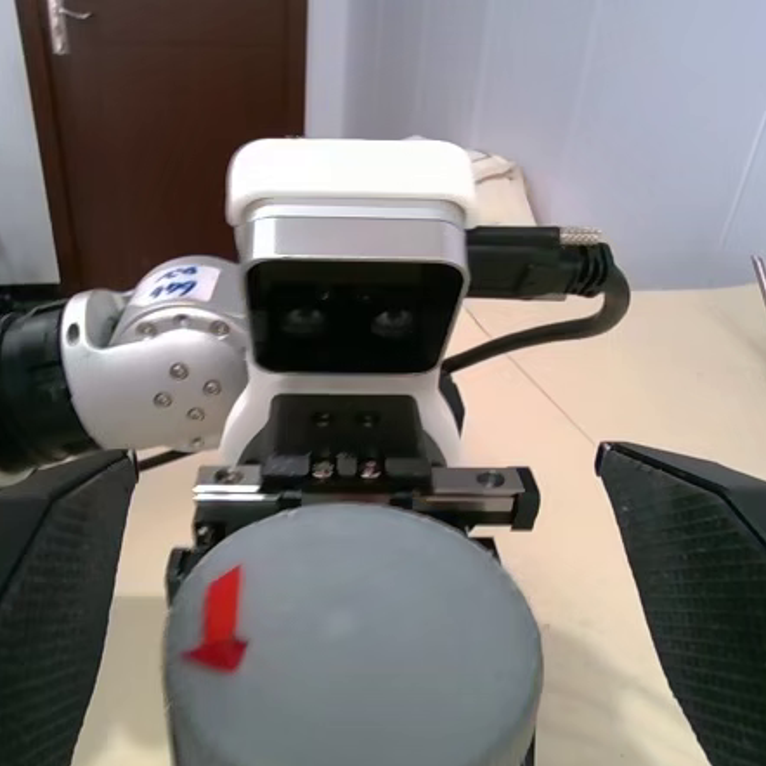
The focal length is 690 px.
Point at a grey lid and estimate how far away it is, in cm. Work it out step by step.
Position in the image: (385, 685)
Edges: (165, 666), (541, 666)
Size in pixels = 541 - 165 = 376 px
True size: about 4.3 cm
Depth = focal length * true size / size in pixels = 690 * 4.3 / 376 = 7.9 cm
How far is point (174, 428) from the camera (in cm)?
22.2
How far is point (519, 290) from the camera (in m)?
0.171
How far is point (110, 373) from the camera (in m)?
0.211
